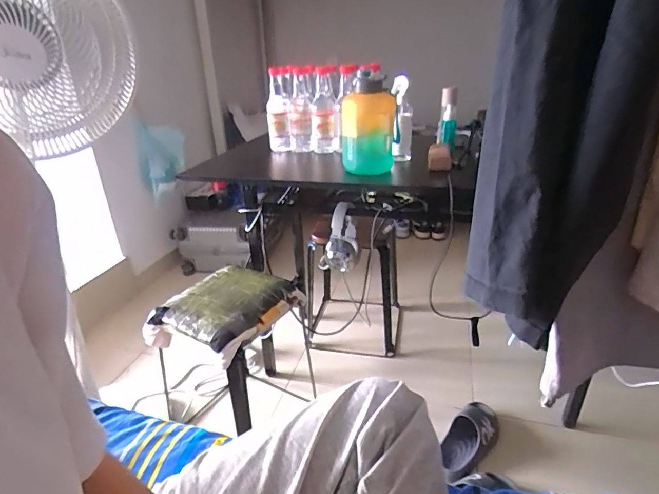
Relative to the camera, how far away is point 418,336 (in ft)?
5.256

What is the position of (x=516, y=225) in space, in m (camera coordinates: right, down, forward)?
(0.142, -0.016, 0.312)

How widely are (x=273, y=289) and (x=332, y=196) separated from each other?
0.350m

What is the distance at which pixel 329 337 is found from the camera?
5.116 ft

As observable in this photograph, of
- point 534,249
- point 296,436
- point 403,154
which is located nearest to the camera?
point 534,249

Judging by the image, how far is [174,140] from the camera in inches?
74.89

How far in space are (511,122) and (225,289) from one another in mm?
873

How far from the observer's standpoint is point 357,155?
0.989 metres

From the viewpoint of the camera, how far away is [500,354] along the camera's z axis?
4.640 feet

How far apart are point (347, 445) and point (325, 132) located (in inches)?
35.43

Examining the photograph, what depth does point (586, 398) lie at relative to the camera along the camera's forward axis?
1.191 meters

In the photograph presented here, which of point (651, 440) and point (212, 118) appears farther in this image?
point (212, 118)

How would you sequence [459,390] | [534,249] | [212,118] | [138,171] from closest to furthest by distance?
[534,249]
[459,390]
[138,171]
[212,118]

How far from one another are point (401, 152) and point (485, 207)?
78.0cm

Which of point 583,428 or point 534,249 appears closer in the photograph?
point 534,249

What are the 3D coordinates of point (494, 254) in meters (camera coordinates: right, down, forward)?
(0.134, 0.006, 0.333)

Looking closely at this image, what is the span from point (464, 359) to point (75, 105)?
4.429ft

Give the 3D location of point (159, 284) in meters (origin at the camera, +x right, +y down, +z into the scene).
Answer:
(-0.867, 0.192, 2.086)

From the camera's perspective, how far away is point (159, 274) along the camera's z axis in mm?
2076

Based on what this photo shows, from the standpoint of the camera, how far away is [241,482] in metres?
0.416

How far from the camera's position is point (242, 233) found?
6.538 ft

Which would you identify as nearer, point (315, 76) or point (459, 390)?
point (315, 76)

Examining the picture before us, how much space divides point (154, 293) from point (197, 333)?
1.323 m
